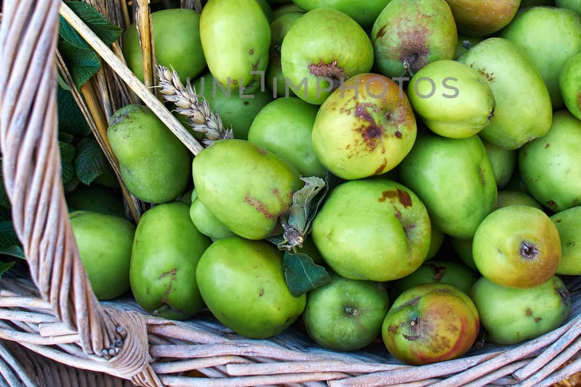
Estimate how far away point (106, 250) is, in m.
0.555
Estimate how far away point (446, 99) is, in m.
0.512
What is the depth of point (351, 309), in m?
0.530
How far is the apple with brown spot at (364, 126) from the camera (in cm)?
50.7
